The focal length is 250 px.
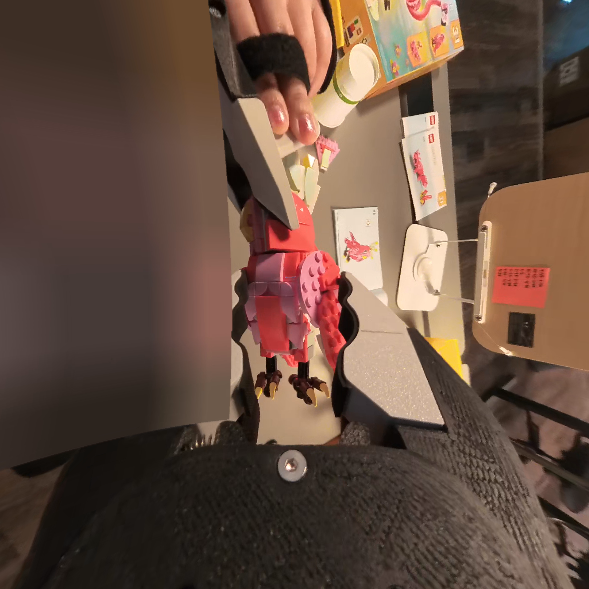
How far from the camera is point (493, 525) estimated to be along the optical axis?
0.143ft

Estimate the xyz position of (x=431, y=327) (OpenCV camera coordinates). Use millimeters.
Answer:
(408, 98, 734)

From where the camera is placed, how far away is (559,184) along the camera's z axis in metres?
0.433

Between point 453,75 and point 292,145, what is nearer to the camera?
point 292,145

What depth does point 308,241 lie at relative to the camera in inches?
5.88

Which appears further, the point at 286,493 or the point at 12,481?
the point at 12,481

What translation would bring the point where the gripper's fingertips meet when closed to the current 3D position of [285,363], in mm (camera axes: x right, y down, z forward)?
(-20, 166, 389)

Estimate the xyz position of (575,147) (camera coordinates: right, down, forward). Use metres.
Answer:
(2.201, -1.155, 1.936)

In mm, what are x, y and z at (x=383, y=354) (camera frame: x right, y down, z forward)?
(29, 20, 80)

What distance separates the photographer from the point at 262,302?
137mm

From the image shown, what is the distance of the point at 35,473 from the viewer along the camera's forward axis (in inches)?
17.09

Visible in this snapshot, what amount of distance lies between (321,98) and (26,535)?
5.592 ft

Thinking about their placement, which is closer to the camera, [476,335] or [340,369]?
[340,369]

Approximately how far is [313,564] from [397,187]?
691 mm

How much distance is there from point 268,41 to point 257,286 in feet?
0.410

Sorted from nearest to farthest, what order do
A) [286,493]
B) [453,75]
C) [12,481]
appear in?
[286,493] < [12,481] < [453,75]

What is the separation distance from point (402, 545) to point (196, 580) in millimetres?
33

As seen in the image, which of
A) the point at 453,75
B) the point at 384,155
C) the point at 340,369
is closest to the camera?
the point at 340,369

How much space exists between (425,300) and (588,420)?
4.805 m

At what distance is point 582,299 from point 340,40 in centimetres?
59.7

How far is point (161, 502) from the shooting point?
45 mm

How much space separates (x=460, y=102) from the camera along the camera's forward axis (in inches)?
63.44

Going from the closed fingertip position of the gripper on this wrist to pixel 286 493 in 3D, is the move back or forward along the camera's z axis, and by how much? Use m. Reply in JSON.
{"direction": "back", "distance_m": 0.107}

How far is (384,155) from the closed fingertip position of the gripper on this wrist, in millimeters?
566

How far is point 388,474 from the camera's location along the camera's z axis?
0.160 ft

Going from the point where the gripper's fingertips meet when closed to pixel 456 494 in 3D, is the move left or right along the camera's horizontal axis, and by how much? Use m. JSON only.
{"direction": "right", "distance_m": 0.031}

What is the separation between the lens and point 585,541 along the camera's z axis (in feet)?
9.738
